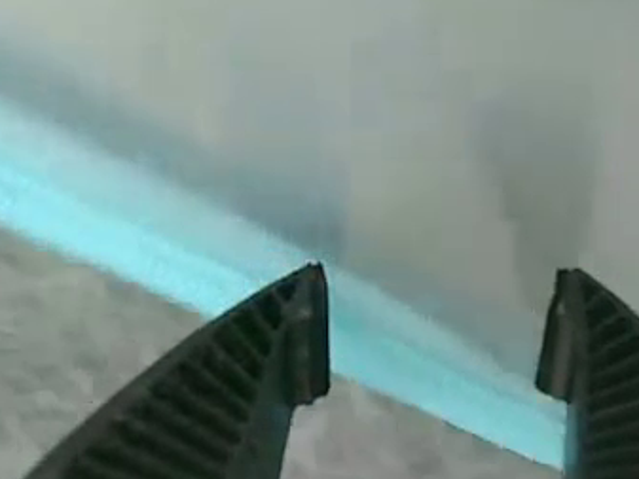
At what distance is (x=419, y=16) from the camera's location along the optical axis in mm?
125

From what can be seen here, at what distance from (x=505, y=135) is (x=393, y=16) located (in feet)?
0.086

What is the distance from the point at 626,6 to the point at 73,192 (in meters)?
0.090

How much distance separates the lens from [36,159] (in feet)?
0.448

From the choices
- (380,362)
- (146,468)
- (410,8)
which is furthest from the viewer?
(380,362)

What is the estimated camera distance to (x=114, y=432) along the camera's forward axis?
0.315 feet

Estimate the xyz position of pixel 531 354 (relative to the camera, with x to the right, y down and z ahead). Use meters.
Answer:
(0.037, 0.020, 0.149)

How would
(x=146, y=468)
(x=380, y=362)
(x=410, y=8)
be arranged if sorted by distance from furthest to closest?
(x=380, y=362) > (x=410, y=8) > (x=146, y=468)

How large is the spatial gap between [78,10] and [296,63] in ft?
0.106

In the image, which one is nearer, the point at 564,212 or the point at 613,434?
the point at 613,434

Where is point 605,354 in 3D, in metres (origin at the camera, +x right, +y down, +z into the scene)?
(0.037, 0.015, 0.109)

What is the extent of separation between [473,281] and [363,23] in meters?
0.047

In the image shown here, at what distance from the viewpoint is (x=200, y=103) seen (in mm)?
132

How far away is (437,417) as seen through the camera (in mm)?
154

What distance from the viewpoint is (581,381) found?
0.106 metres

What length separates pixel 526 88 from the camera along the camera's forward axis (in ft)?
0.423

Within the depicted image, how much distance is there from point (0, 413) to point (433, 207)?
0.270 ft

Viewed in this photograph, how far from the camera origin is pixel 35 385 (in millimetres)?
154

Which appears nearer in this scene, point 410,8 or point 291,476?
point 410,8

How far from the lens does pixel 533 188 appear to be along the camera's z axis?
136mm

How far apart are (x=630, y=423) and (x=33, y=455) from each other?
0.352 feet

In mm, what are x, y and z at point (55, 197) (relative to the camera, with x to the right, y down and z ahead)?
(-41, -7, 139)

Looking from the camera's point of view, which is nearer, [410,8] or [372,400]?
[410,8]
